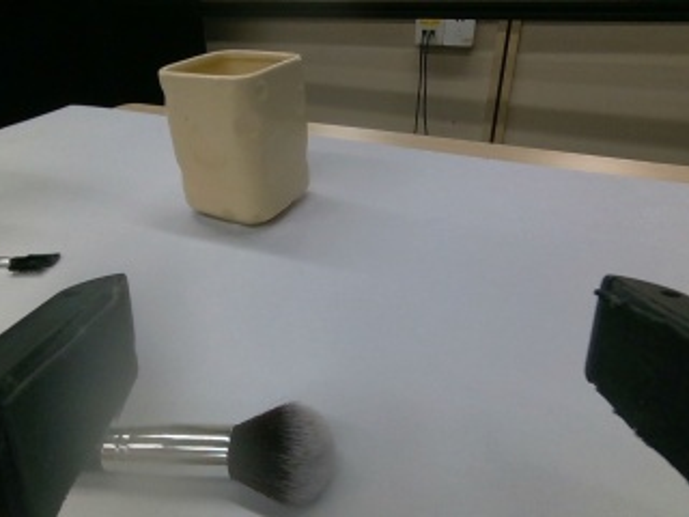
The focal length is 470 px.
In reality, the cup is 10 cm wide.
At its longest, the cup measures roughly 14 cm.
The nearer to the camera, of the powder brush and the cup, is the powder brush.
